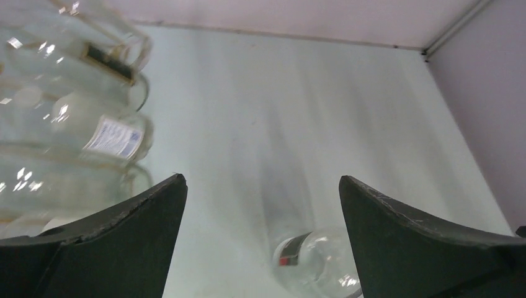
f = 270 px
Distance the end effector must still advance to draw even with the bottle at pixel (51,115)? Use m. Approximately 0.150 m.
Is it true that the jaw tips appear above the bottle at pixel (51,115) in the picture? No.
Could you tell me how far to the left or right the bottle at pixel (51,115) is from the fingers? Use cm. Maybe 25.0 cm left.
